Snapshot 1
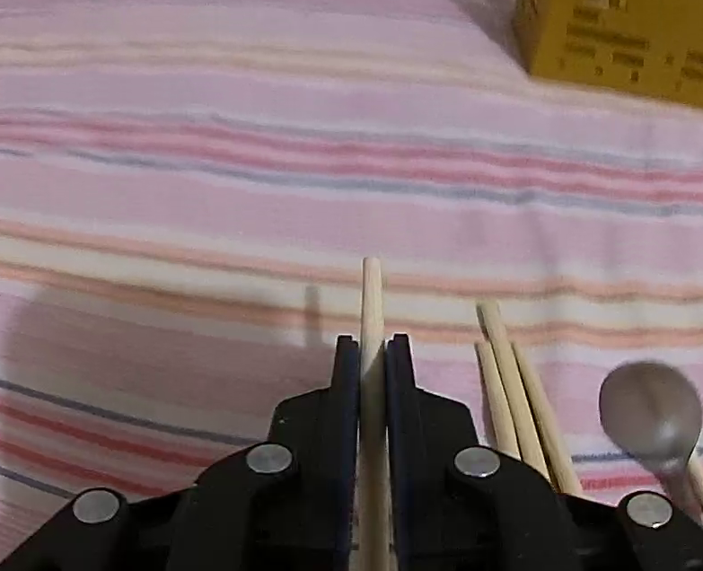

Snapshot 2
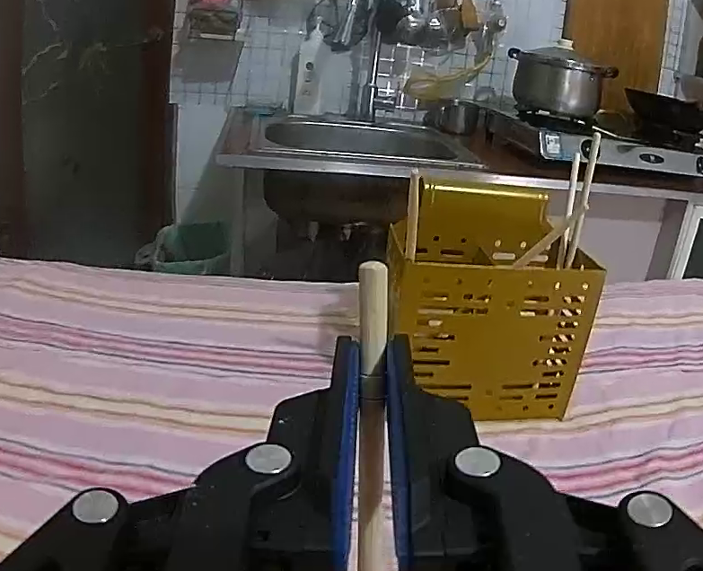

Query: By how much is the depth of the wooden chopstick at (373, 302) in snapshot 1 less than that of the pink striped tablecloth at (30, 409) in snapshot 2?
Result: 208 millimetres
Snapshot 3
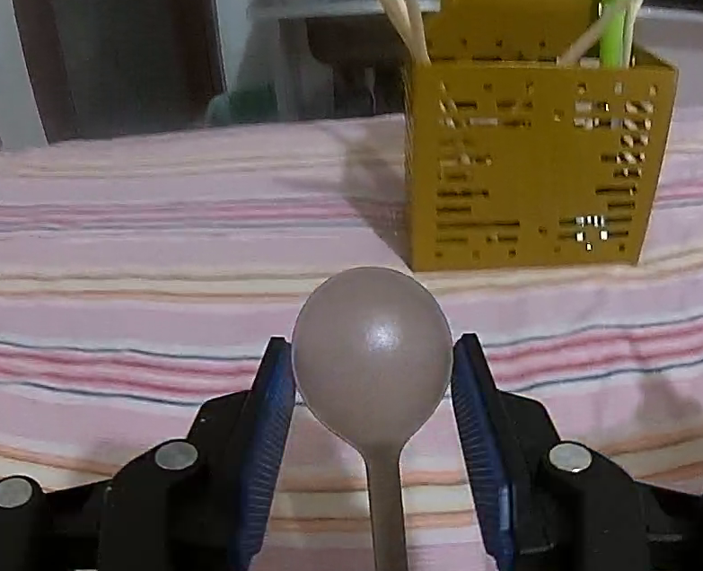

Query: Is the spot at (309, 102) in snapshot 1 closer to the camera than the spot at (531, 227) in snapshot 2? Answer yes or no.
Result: Yes
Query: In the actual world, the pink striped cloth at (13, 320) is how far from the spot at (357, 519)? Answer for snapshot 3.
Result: 243 millimetres
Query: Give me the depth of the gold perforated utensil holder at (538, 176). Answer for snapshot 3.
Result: 292 millimetres
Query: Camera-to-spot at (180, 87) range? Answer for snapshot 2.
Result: 1506 millimetres
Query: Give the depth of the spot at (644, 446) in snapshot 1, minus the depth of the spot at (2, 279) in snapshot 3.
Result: -179 millimetres
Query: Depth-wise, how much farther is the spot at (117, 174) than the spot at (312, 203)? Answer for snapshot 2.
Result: 405 millimetres
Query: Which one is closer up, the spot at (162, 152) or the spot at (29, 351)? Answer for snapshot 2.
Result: The spot at (29, 351)
